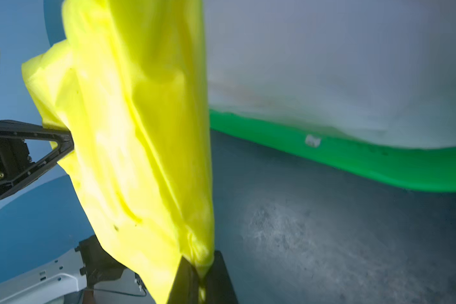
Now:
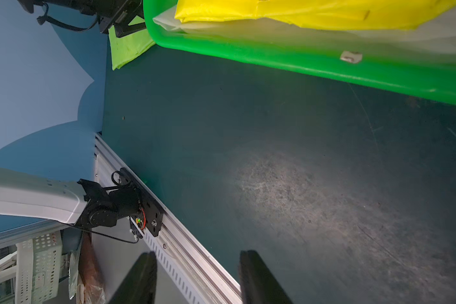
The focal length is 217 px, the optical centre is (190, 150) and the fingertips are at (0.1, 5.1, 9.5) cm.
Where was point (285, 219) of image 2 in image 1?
[283, 267]
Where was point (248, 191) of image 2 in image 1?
[248, 239]
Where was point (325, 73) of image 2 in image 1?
[295, 152]
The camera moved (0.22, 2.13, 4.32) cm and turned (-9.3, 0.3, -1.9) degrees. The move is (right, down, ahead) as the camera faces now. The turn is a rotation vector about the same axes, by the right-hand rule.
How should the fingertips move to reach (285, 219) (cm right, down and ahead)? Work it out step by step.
Same point in image 1: (283, 267)
Lens distortion: small, but non-square pixels can throw off triangulation
Estimated depth ≈ 26.4 cm
Right of the camera ≈ 11.6 cm
Down from the camera ≈ 7.9 cm
Offset = (right, down, depth) - fingertips = (11.6, 7.9, 26.4) - (0.1, 5.1, 9.5) = (11.5, 2.8, 16.9) cm
Between the fingers? no
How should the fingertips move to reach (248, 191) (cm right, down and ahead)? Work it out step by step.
Same point in image 1: (248, 239)
Lens distortion: small, but non-square pixels can throw off triangulation
Estimated depth ≈ 29.9 cm
Right of the camera ≈ 8.0 cm
Down from the camera ≈ 5.3 cm
Offset = (right, down, depth) - fingertips = (8.0, 5.3, 29.9) - (0.1, 5.1, 9.5) = (7.9, 0.2, 20.4) cm
Between the fingers? no
